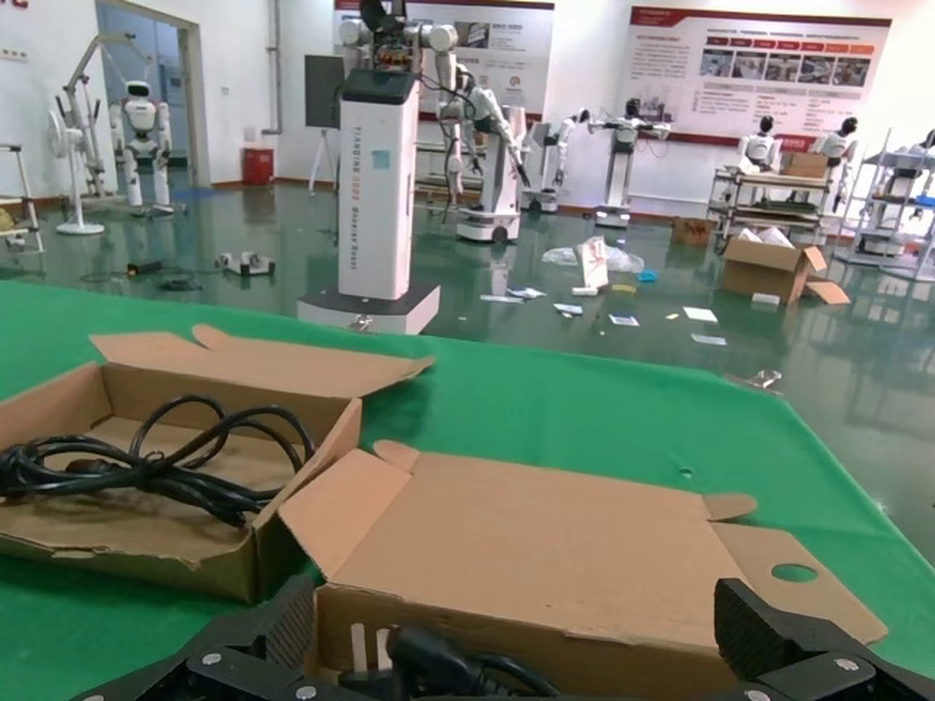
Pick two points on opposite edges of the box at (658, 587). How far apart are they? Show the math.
True span: about 30.7 cm
Edges: (306, 550), (866, 609)
Apparent span = sqrt((866 - 306)^2 + (609 - 550)^2) = 563 px
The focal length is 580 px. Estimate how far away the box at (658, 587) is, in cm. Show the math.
Depth = focal length * true span / apparent span = 580 * 30.7 / 563 = 31.6 cm
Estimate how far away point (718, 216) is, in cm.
633.1
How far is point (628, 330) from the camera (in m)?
3.478
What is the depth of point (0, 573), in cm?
34.3
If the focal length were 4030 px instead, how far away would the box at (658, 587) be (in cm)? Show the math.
Depth = focal length * true span / apparent span = 4030 * 30.7 / 563 = 219.8 cm
